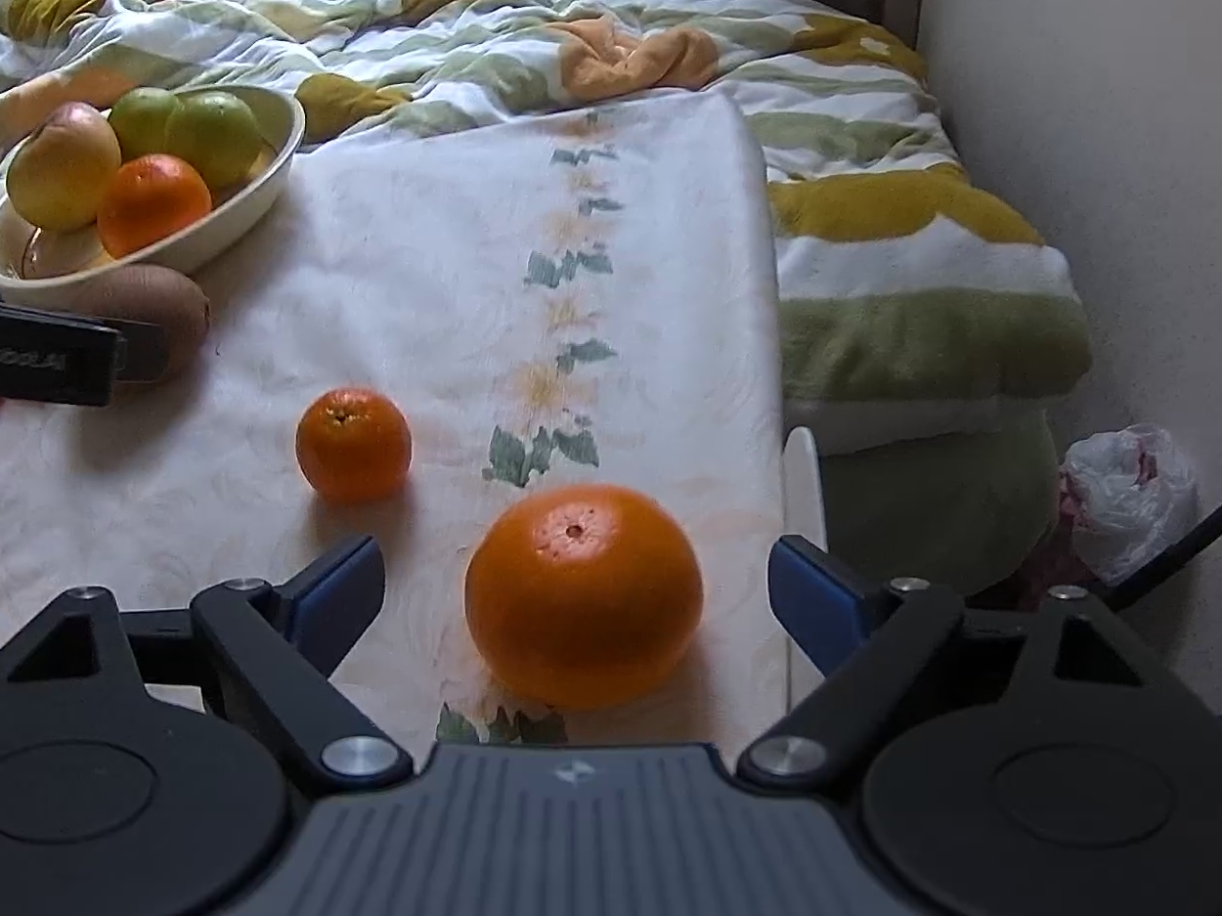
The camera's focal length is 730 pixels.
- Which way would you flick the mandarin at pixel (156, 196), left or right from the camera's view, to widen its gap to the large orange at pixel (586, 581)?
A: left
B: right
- A
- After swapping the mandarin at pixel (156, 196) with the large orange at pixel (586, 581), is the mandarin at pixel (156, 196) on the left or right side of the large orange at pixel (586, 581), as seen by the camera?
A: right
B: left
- A
